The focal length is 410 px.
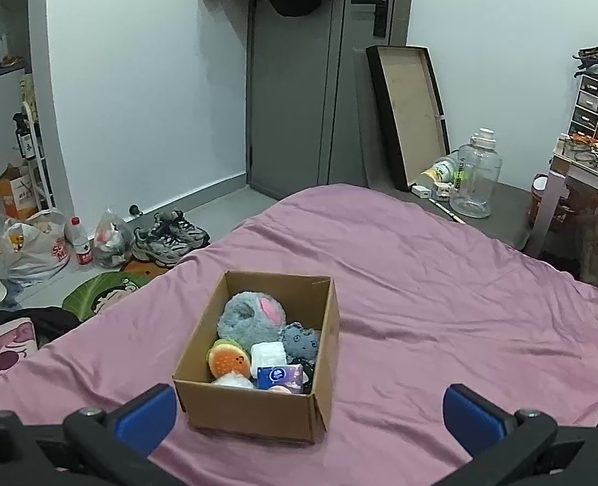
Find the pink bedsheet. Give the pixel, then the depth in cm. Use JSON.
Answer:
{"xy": [452, 320], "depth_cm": 58.9}

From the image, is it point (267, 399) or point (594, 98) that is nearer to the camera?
point (267, 399)

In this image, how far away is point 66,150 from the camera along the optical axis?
124.6cm

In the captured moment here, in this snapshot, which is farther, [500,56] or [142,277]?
[142,277]

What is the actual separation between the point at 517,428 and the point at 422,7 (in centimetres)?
138.7

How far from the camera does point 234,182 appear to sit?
77.25 inches

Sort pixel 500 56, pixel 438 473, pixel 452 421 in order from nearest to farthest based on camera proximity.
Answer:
pixel 452 421 < pixel 438 473 < pixel 500 56

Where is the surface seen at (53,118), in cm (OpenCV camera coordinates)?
(-84.5, -45.4, 118.0)

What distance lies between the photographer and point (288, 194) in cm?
188.3

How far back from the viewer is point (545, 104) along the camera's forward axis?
3.298 feet

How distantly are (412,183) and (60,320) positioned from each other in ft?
3.647

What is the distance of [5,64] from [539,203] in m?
2.691

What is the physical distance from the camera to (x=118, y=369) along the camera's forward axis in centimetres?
48.9

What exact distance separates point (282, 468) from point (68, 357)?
336mm

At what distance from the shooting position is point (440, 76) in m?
1.202

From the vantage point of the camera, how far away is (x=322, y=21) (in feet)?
4.591

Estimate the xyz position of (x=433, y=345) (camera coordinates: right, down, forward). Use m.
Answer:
(0.187, 0.139, 0.529)

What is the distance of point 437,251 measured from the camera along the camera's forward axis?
0.748 m
